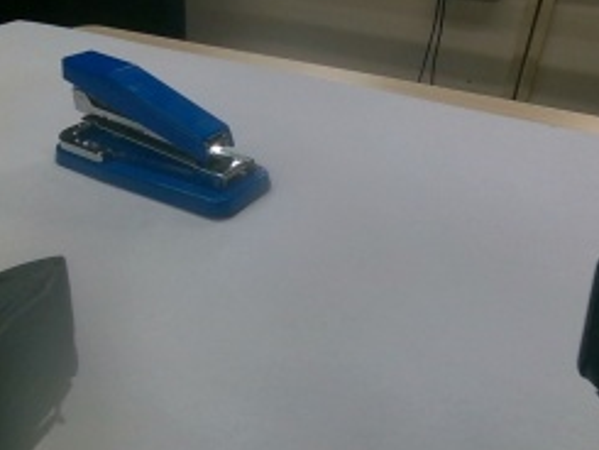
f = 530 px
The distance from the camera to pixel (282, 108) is 39.9 centimeters.
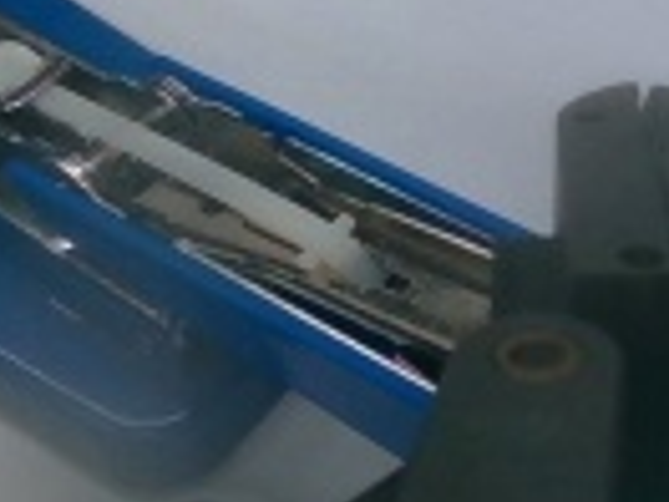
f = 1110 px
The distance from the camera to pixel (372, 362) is 11.9 centimeters.
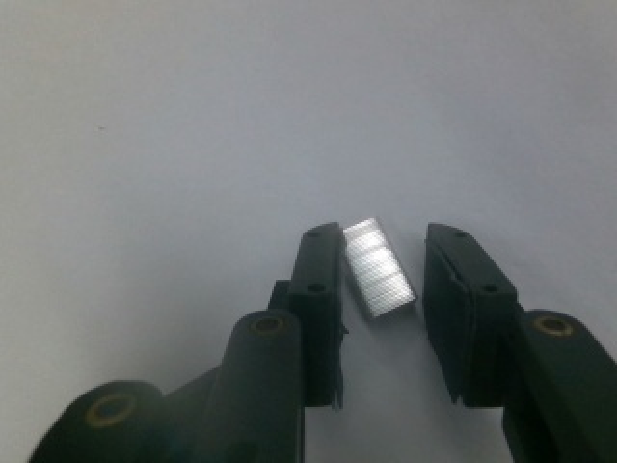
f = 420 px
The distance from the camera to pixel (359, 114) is 12.4 centimeters.
